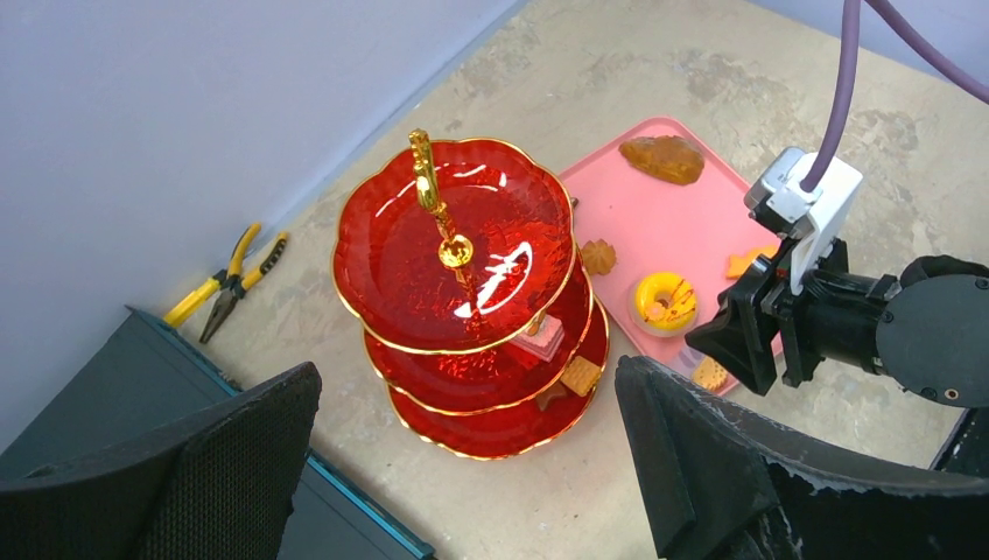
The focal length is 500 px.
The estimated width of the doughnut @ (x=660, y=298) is seven centimetres.
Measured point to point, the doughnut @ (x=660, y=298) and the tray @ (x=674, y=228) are ten centimetres apart.
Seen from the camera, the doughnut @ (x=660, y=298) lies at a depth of fifty-two centimetres.
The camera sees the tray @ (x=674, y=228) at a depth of fifty-seven centimetres.
